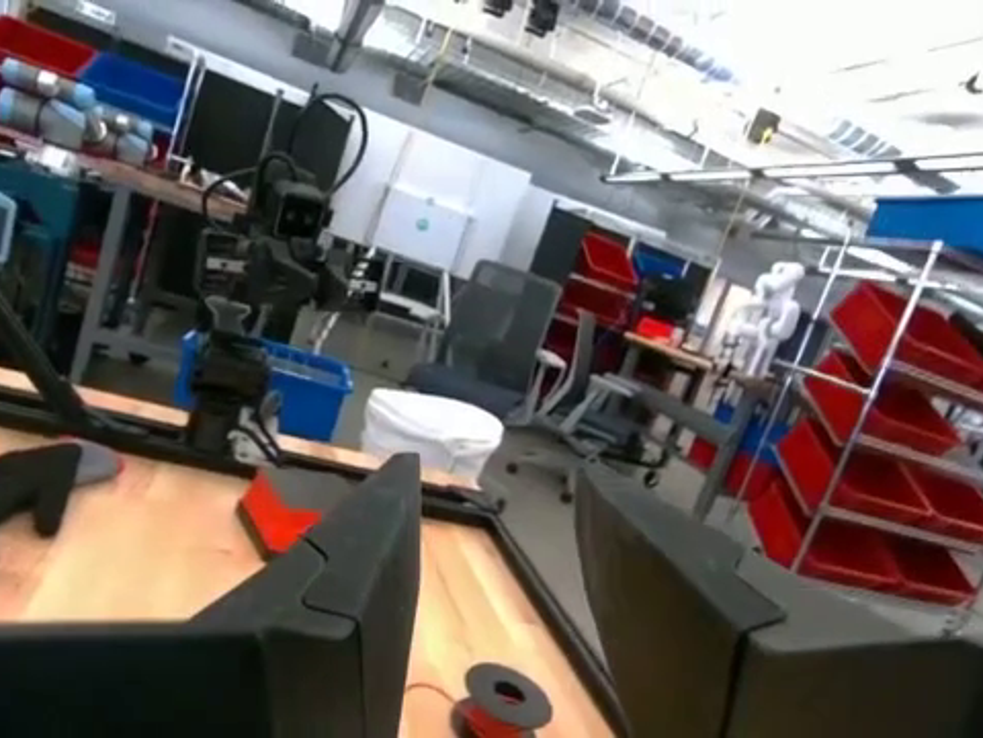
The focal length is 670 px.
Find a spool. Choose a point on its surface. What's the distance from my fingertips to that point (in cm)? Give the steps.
Where the fingertips would meet: pixel (504, 485), depth ≈ 10.9 cm
Spool: pixel (488, 706), depth ≈ 45.8 cm
Forward = object depth − fingertip depth = 45.8 − 10.9 = 34.9 cm
Right of the fingertips ≈ 2.3 cm
Down from the fingertips ≈ 21.3 cm
Total distance = √(forward² + right² + down²) = √(34.9² + 2.3² + 21.3²) = 41.0 cm
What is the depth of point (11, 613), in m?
0.440
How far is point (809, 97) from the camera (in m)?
4.550
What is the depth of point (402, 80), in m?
5.129
